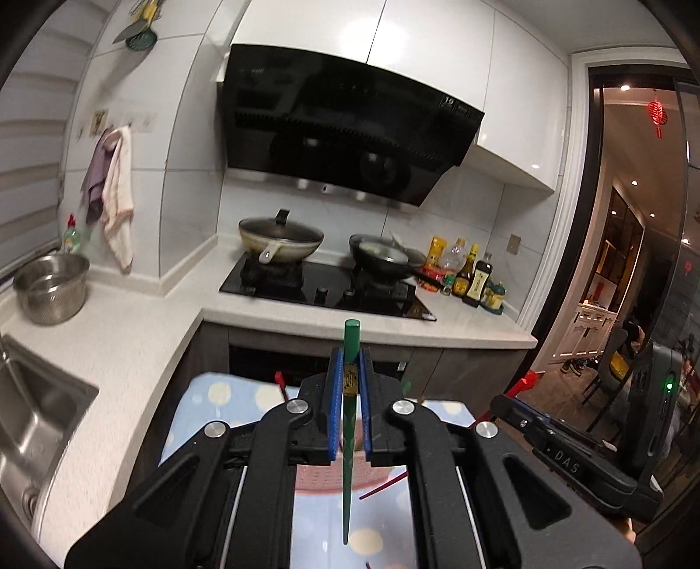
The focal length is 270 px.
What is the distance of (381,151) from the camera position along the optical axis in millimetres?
954

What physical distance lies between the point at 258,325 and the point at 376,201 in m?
0.77

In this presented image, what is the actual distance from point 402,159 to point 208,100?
2.485 feet

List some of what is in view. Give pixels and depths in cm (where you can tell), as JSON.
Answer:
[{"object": "black hob", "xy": [324, 285]}, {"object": "doorway", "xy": [635, 285]}, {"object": "sink", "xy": [31, 416]}, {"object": "green chopstick", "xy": [350, 420]}, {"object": "white counter", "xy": [131, 333], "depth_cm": 46.2}, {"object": "steel colander", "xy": [51, 287]}]

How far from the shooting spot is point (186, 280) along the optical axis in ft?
2.50

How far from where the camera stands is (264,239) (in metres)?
0.82

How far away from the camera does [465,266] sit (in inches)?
48.83

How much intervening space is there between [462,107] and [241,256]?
104.6cm

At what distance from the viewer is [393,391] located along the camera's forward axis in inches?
3.51

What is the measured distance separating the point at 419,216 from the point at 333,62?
2.792ft

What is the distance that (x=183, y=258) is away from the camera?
78.3 cm

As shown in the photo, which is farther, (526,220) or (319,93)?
(526,220)

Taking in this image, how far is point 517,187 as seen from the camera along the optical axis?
119.1cm

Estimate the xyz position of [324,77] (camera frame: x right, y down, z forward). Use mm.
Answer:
(-81, -639, 650)

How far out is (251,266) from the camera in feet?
2.97

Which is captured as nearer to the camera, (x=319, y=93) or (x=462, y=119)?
(x=319, y=93)

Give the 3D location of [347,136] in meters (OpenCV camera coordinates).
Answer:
(-0.013, -0.539, 0.880)

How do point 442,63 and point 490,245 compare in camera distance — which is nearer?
point 442,63
